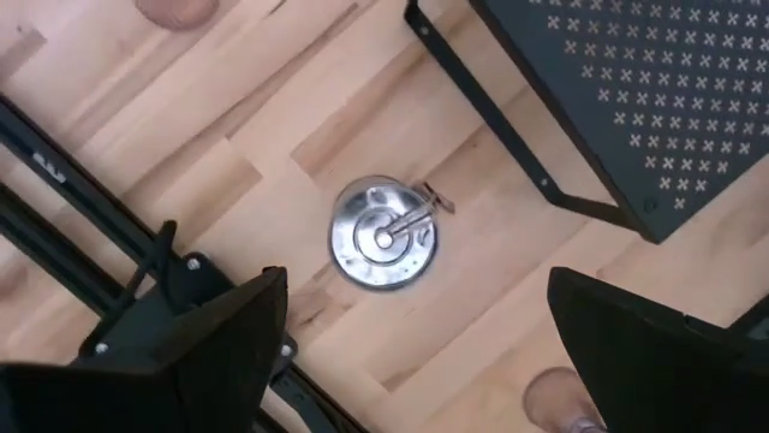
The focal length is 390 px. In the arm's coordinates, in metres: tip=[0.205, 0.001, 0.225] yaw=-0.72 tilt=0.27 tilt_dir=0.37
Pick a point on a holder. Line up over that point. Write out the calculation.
Holder: pixel (385, 235)
Going straight down, the gripper lands at: (374, 223)
Error right in the picture ≈ 0.007 m
Error up in the picture ≈ -0.008 m
Picture right, in the arm's axes = (cos(yaw), sin(yaw)) = (cos(-0.72), sin(-0.72)) = (0.752, -0.659)
Picture up, in the arm's axes = (-sin(yaw), cos(yaw)) = (0.659, 0.752)
Move = error right * picture right + error up * picture up = 0.007 * (0.752, -0.659) + (-0.008) * (0.659, 0.752) = (0.000, -0.011) m
Goal = tip + move = (0.205, 0.001) + (0.000, -0.011) = (0.205, -0.010) m
Distance to move = sqrt(0.000^2 + (-0.011)^2) = 0.011 m
Lined up already (within 0.02 m)? 0.011 < 0.02, so yes
